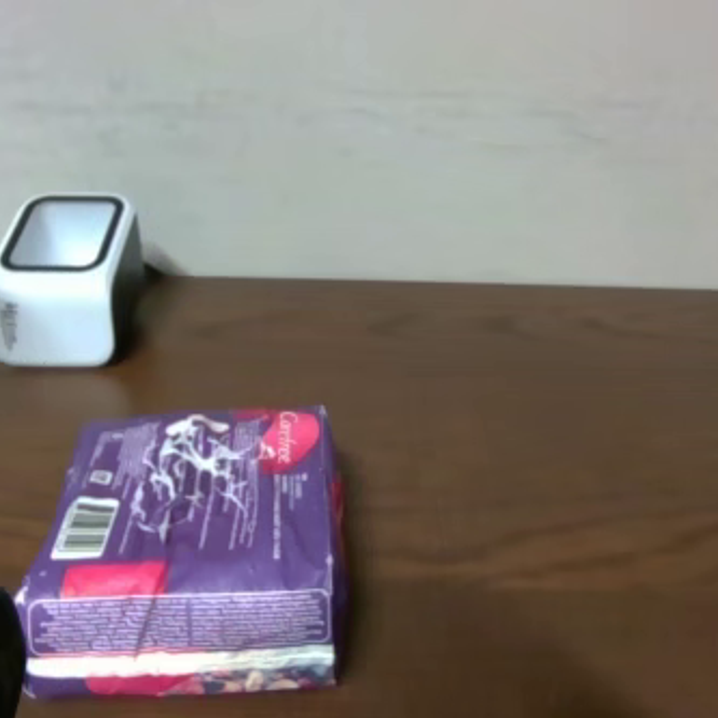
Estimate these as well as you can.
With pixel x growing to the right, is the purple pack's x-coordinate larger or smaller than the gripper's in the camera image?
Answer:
smaller
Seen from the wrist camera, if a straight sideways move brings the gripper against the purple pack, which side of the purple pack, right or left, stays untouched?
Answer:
left
